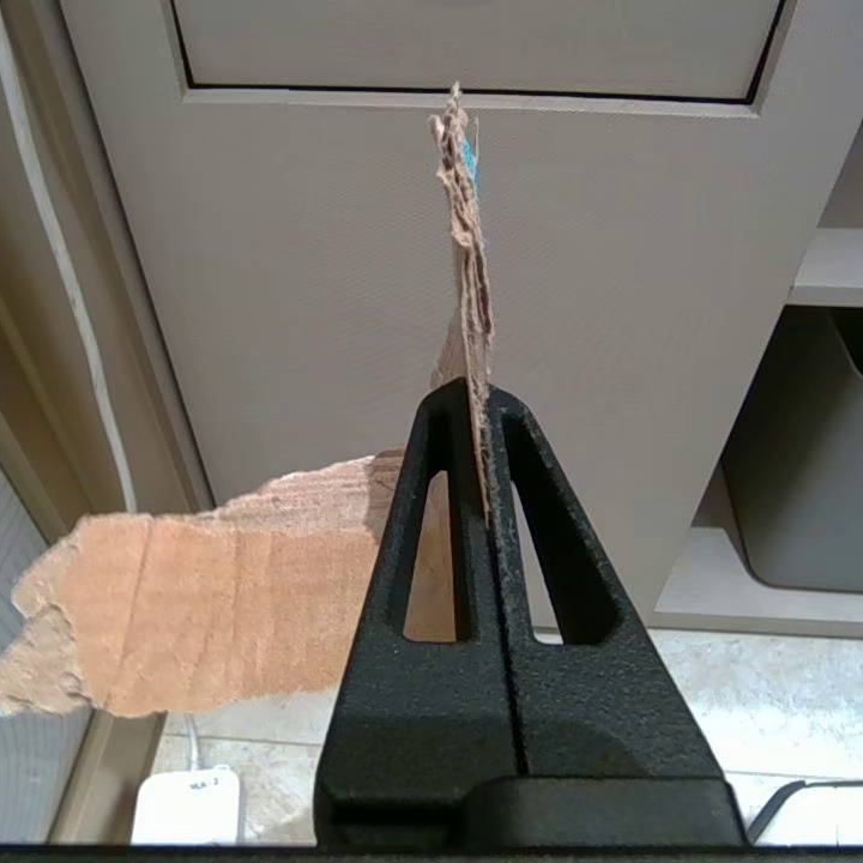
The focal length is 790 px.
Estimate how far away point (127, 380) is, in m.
0.517
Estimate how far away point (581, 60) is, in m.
0.397
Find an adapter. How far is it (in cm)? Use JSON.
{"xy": [193, 806], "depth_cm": 66.3}
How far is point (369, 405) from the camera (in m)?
0.584
